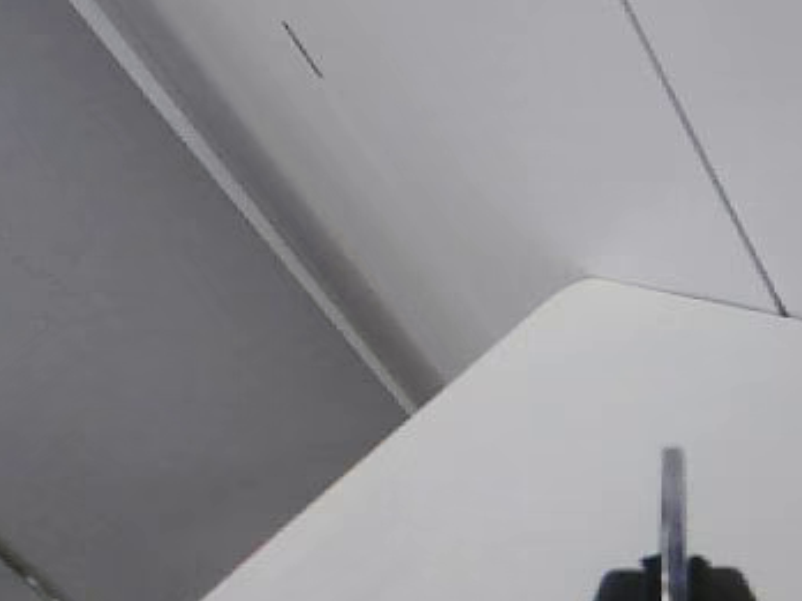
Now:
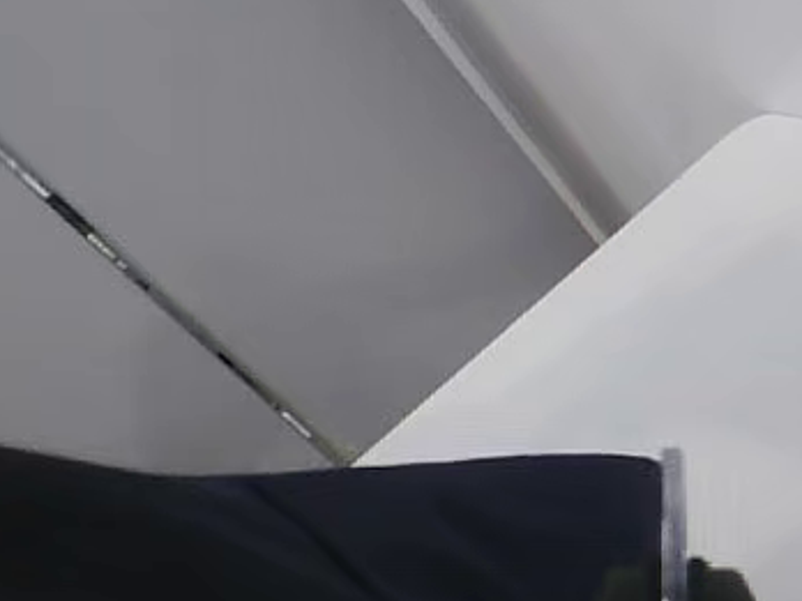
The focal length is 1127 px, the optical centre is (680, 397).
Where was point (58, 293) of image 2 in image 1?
out of view
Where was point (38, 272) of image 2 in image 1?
out of view
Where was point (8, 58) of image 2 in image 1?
out of view
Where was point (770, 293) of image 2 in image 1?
[608, 455]
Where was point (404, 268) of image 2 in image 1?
[193, 435]
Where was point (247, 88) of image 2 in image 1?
[24, 250]
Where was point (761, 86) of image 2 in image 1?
[584, 255]
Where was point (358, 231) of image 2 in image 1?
[143, 398]
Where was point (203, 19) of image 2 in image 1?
out of view
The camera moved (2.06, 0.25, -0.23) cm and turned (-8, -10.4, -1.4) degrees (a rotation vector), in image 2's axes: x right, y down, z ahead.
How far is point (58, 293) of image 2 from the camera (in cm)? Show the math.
Match in image 1: out of view, so can't triangulate
Estimated depth ≈ 105.6 cm
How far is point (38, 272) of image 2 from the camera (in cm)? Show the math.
Match in image 1: out of view, so can't triangulate
Estimated depth ≈ 104.4 cm
